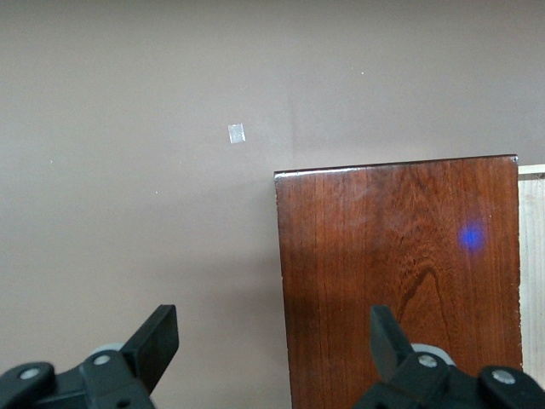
Of the pair pixel (38,235) and pixel (495,273), the one farther out is pixel (38,235).
The scene depth at pixel (460,111) is 54.8 centimetres.
The distance from the camera to pixel (407,83) comes out to 54.6 centimetres.
From pixel (38,235) to pixel (460,111) it is 74.6 centimetres.
The estimated distance from pixel (495,273) to pixel (442,60) is 37.1 centimetres.
